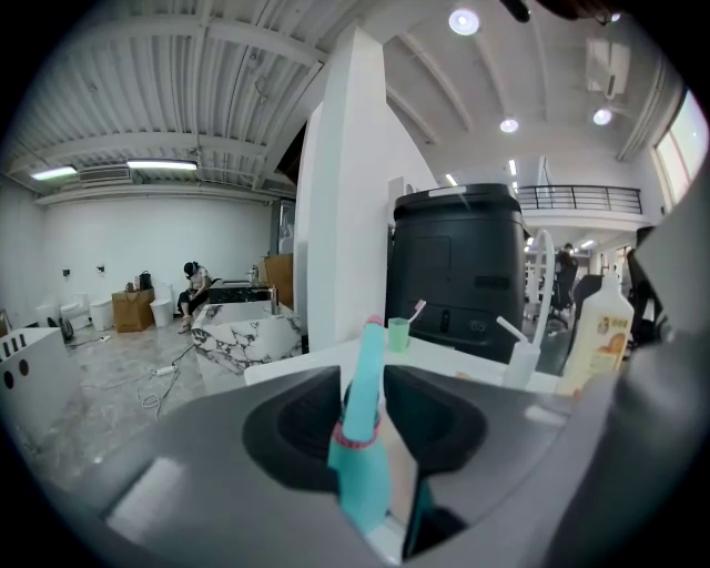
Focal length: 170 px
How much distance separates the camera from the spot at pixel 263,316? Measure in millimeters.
937 millimeters.
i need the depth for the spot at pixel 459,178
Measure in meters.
5.565 meters.
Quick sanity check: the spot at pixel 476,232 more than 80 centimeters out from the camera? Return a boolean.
False
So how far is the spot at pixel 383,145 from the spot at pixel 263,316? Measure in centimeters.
111.1 centimeters.
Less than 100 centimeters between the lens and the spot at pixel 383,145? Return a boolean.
True
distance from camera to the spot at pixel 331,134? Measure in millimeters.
525 millimeters.
